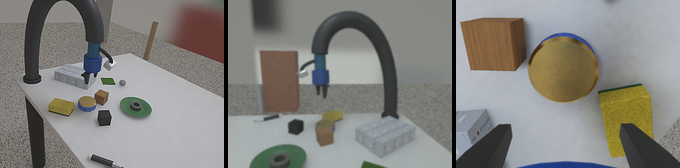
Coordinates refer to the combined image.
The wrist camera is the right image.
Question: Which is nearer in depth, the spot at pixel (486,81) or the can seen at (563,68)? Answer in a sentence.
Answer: Between the spot at pixel (486,81) and the can seen at (563,68), the lens is nearest to the can seen at (563,68).

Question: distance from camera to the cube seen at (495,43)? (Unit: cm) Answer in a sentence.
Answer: The cube seen at (495,43) lies at roughly 19.1 cm from the camera.

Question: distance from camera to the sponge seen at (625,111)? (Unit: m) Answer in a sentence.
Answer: In camera coordinates, the sponge seen at (625,111) has a depth of 0.235 m.

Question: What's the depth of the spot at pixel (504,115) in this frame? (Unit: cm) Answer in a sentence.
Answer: The camera is separated from the spot at pixel (504,115) by 29.1 cm.

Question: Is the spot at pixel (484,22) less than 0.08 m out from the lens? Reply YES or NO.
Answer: NO

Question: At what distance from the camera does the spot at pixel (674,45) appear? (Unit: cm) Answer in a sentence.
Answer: The estimated depth of the spot at pixel (674,45) from the camera is 23.5 cm.

